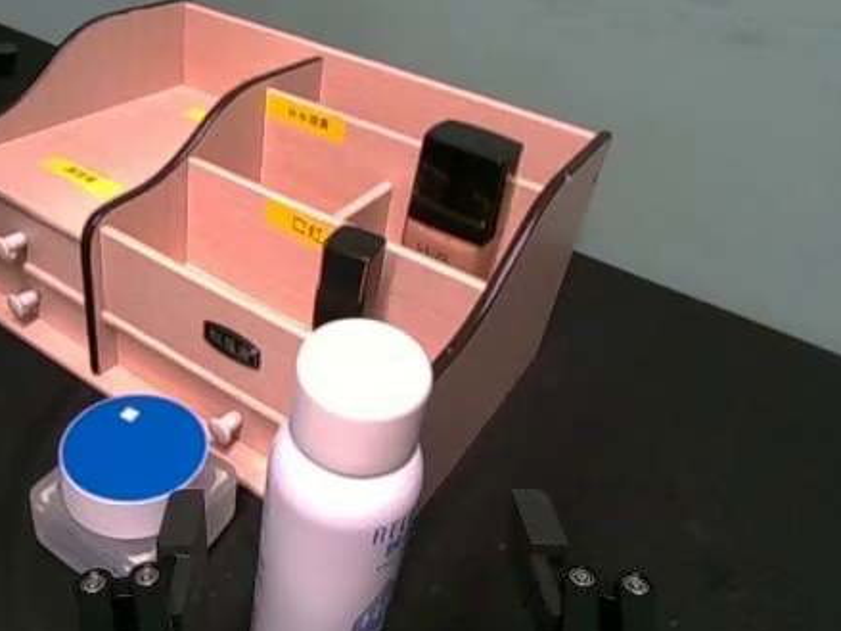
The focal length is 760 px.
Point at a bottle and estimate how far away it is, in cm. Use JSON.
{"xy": [341, 493], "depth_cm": 19.3}
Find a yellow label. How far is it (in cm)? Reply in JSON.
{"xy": [286, 110], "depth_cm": 39.3}
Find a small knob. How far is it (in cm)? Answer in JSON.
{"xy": [10, 246], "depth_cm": 36.3}
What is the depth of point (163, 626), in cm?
12.8
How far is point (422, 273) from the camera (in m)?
0.310
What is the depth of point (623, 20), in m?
0.474
